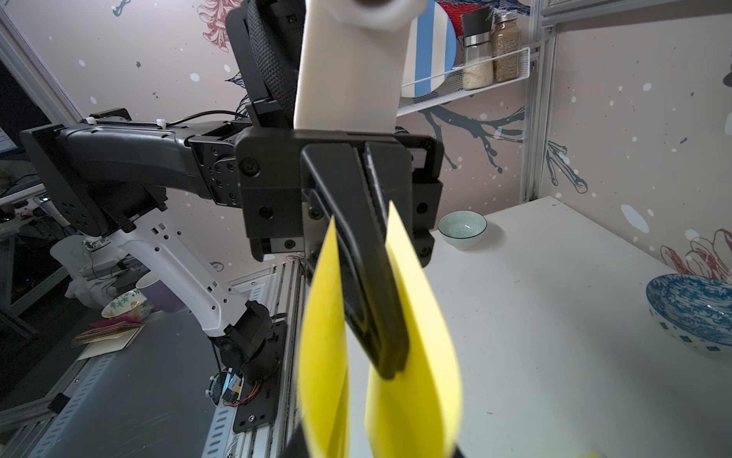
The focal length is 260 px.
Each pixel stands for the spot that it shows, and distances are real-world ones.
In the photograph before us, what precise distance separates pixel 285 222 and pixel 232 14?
14.3 cm

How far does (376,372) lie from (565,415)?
0.423m

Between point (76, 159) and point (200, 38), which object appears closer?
point (76, 159)

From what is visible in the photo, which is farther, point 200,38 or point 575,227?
point 575,227

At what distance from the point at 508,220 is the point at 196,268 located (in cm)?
70.6

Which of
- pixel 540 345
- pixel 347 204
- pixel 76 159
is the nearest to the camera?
pixel 347 204

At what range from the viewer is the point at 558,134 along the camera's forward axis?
2.172ft

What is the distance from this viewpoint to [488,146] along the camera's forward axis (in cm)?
72.2

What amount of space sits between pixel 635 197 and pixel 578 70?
281 millimetres

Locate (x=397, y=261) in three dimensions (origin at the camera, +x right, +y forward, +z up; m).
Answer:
(0.009, 0.075, -0.009)

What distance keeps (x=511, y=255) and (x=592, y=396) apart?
11.30 inches

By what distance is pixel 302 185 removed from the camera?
0.112 metres

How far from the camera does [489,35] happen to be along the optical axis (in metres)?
0.519

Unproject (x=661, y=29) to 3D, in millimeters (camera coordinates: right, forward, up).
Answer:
(479, 412, 300)

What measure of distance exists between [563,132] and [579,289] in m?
0.379

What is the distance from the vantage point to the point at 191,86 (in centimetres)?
55.9

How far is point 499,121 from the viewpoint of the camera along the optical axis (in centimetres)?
69.4

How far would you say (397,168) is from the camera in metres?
0.106

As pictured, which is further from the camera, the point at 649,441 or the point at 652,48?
the point at 652,48

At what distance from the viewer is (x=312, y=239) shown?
0.121m

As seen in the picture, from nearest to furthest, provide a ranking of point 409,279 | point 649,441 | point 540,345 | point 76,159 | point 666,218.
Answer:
point 409,279
point 76,159
point 649,441
point 540,345
point 666,218

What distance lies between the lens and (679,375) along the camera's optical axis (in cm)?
34.9

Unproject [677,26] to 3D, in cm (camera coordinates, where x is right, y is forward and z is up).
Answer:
(48.3, 39.4, 29.2)
